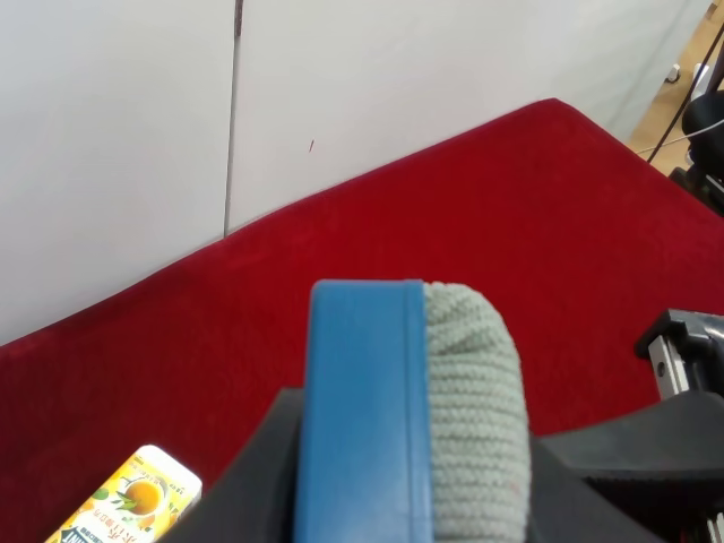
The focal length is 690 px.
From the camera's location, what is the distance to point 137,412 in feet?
1.349

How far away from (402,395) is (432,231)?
491 mm

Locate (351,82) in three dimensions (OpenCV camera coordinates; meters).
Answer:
(-0.010, -0.137, 0.495)

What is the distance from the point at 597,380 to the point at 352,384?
0.457 m

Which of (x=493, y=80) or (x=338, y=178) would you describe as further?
(x=493, y=80)

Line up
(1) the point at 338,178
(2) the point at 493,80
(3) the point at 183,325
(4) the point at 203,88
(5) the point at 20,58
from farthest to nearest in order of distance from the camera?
(2) the point at 493,80 > (1) the point at 338,178 > (3) the point at 183,325 > (4) the point at 203,88 > (5) the point at 20,58

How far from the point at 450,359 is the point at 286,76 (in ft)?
1.285

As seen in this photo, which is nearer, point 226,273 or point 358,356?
point 358,356

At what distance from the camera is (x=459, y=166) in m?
0.626

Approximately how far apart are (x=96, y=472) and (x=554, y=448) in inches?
12.25

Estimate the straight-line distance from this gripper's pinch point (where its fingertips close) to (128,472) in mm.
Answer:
266

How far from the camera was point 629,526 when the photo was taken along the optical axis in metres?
0.075

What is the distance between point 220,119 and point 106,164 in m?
0.075

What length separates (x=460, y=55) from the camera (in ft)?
1.857

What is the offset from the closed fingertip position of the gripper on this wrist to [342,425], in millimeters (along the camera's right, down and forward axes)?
(-6, -11, -43)

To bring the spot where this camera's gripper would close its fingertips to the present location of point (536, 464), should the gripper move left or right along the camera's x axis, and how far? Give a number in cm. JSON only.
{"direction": "right", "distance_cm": 1.8}

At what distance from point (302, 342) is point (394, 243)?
123 mm

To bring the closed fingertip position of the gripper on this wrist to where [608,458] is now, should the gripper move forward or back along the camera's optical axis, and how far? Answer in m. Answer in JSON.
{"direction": "forward", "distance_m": 0.025}

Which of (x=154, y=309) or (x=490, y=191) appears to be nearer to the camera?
(x=154, y=309)

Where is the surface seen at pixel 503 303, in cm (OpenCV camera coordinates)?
(10.6, 2.3, 52.8)

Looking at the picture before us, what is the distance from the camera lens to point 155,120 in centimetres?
40.0

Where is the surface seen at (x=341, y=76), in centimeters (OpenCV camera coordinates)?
(-1.7, -13.7, 48.3)

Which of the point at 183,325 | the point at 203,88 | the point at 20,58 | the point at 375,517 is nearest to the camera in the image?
the point at 375,517

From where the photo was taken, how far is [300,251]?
0.520m

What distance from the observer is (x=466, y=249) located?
559mm

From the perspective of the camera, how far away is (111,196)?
41.7cm

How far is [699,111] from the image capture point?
0.949m
